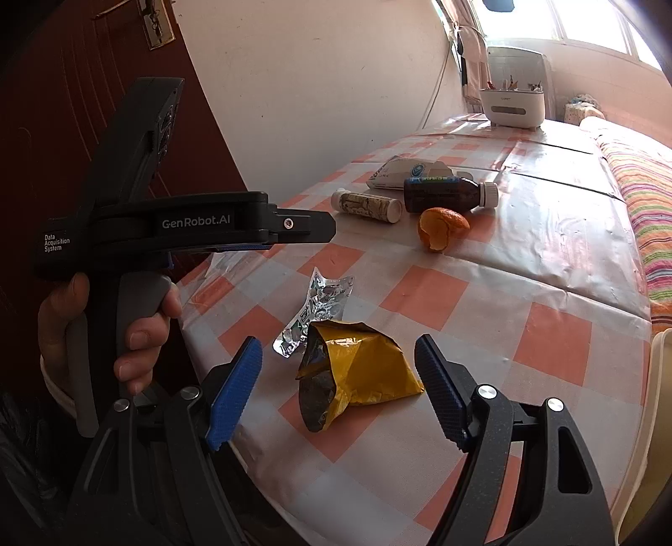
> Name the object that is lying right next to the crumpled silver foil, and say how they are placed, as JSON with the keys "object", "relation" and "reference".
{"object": "yellow wrapper", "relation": "next to", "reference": "crumpled silver foil"}
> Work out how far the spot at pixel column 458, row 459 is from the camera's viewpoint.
9.9 centimeters
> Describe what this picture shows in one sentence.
A hand-held gripper is held over a table with a checked plastic cover, where crumpled wrappers, bottles and other scraps are lying.
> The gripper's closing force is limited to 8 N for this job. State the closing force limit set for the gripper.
8 N
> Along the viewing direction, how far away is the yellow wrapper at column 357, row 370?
12.6 centimeters
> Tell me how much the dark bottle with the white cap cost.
I can't tell its price from a photo.
